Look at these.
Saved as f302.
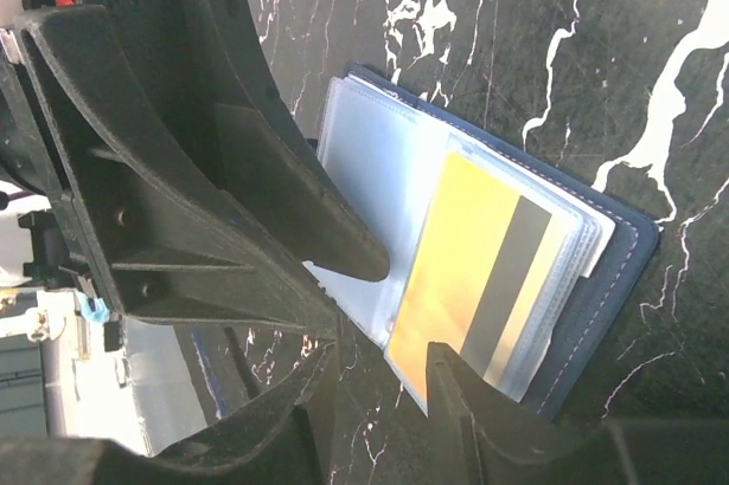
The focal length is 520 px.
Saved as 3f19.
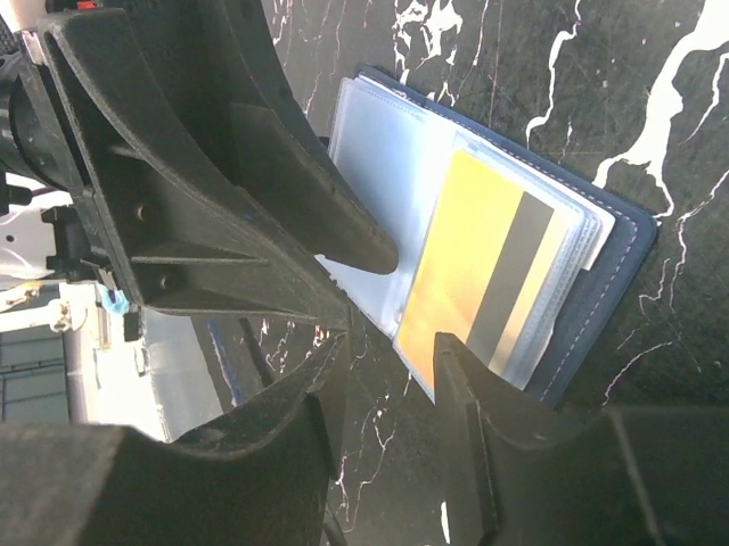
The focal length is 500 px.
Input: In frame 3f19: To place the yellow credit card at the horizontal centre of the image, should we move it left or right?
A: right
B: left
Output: B
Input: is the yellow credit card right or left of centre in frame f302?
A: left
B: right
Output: B
